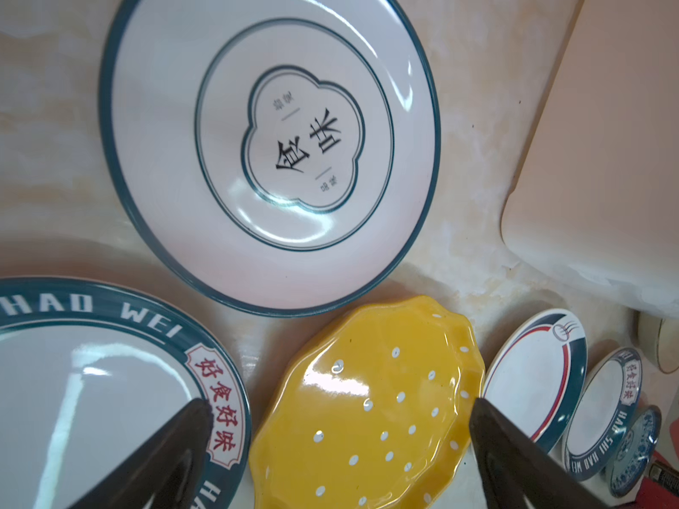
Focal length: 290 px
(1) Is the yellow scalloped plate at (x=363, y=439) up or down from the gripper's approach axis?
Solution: It's down in the gripper's frame.
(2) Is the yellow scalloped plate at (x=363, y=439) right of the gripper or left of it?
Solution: I'd say right.
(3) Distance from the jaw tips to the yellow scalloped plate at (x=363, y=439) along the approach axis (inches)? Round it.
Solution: Roughly 3 inches ahead of the tips.
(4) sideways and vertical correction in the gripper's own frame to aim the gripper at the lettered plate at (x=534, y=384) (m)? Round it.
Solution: The gripper should go 0.23 metres to the right and 0.19 metres down.
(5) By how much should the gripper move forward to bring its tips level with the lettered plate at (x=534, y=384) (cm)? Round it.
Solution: Approx. 16 centimetres.
